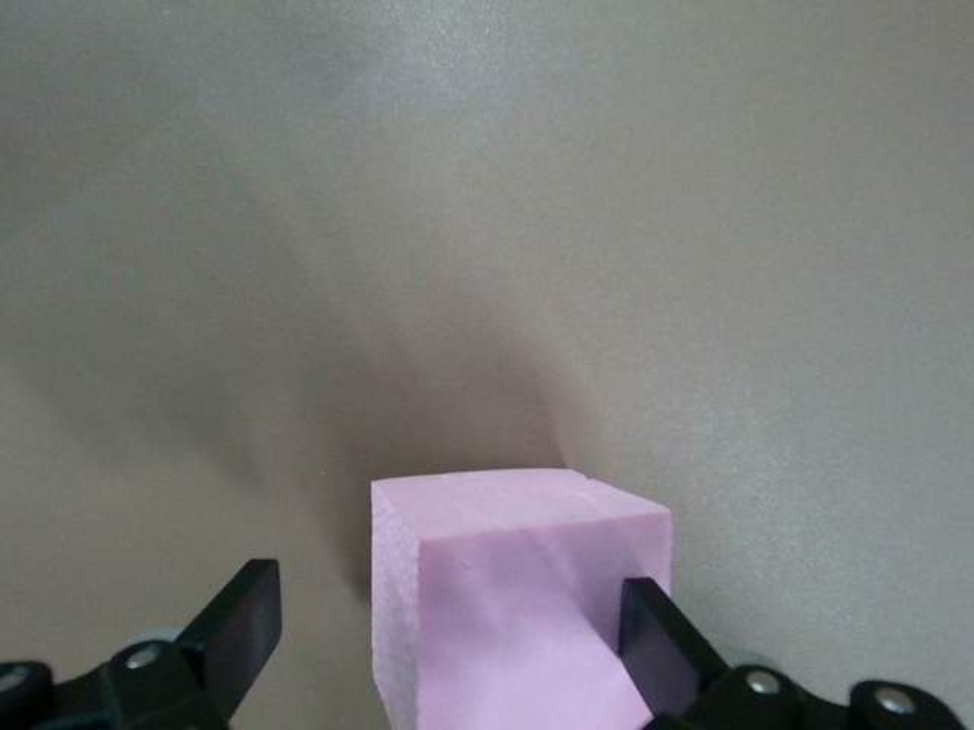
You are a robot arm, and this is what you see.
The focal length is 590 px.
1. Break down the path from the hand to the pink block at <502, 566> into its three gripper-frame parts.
0.5 inches to the right, 0.8 inches up, 1.1 inches back.
